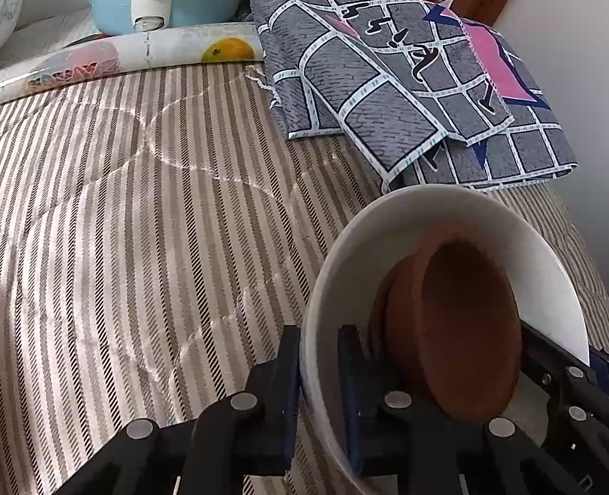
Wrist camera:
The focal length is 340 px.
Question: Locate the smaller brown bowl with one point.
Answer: <462, 329>

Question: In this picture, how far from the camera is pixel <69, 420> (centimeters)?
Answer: approximately 10 centimetres

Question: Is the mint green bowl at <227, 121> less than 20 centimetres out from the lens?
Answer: This image doesn't seem to have a mint green bowl in it.

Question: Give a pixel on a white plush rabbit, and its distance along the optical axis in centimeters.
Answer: I can't spot any white plush rabbit.

